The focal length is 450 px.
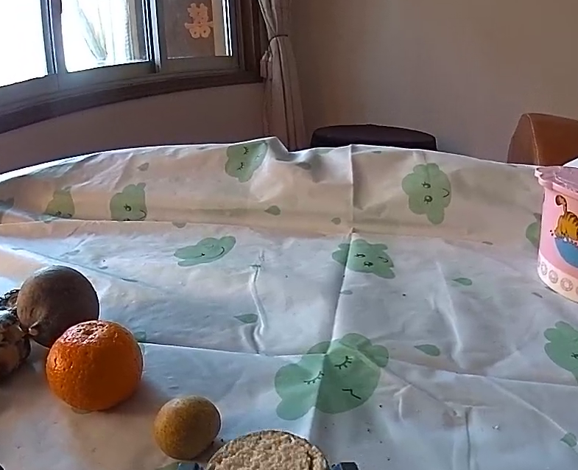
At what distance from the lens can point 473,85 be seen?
7.148 ft

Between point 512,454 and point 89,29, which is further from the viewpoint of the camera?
point 89,29

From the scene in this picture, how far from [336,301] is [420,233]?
0.145 meters

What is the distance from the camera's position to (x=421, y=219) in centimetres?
38.1

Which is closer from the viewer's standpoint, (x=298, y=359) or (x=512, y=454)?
(x=512, y=454)

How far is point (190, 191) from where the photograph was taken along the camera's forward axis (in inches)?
17.04

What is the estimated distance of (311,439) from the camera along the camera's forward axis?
16.2 centimetres

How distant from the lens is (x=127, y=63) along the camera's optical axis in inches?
66.90

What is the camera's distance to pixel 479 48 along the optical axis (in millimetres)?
2097

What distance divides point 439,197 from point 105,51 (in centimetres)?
170.5

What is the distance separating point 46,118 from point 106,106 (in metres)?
0.266

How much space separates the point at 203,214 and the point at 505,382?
0.997 ft

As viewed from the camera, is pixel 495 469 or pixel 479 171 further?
pixel 479 171

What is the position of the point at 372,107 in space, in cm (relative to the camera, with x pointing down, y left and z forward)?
(-74.0, -46.4, 247.3)

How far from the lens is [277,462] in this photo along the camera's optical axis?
10.2 cm

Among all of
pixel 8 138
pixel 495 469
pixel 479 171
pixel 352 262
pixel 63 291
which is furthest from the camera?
pixel 8 138

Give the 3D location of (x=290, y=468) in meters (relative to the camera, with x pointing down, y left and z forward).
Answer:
(0.057, -0.001, 0.100)

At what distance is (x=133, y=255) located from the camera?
359mm

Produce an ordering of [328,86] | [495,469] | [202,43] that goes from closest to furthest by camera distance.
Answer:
[495,469] → [202,43] → [328,86]

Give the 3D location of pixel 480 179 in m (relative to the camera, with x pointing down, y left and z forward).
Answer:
(-0.060, -0.175, 0.394)

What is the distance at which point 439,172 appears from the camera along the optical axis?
40.2 centimetres

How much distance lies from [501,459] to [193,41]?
228.9cm

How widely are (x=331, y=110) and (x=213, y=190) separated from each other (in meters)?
2.283
